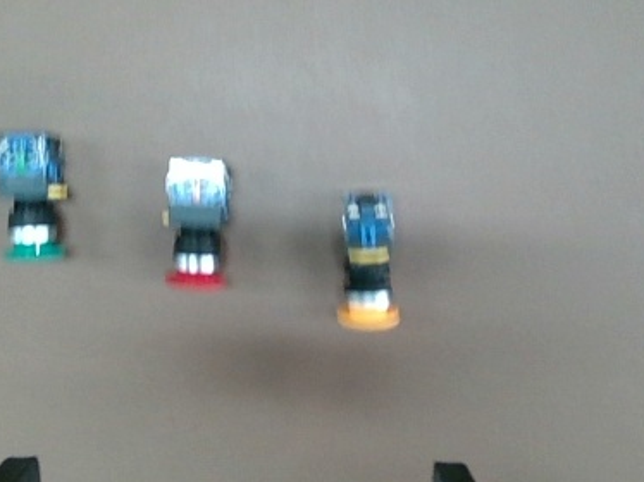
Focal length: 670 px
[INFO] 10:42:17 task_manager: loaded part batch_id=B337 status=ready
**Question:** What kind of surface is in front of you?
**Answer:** A plain greyish-brown surface

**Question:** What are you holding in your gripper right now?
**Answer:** Nothing is being held in the gripper.

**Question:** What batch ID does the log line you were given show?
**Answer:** B337

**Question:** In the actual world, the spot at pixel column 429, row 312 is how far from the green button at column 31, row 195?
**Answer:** Approximately 26.1 cm

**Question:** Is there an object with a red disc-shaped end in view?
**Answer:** Yes, one of the objects has a red disc-shaped end.

